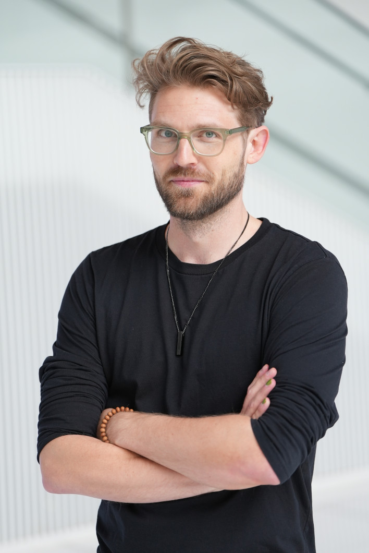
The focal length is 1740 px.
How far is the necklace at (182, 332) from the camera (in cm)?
266.0
